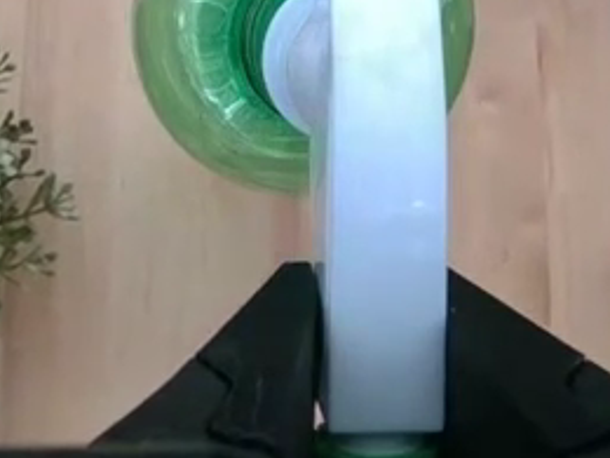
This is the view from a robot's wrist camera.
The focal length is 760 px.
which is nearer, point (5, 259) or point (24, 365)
point (5, 259)
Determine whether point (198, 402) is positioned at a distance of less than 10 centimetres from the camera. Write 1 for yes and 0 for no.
1
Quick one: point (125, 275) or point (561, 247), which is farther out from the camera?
point (561, 247)
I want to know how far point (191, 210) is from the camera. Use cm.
37.4 centimetres
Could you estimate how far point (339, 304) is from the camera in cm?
8.8 centimetres
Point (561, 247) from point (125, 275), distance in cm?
23.5 centimetres
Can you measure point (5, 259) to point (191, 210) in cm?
14.0 centimetres
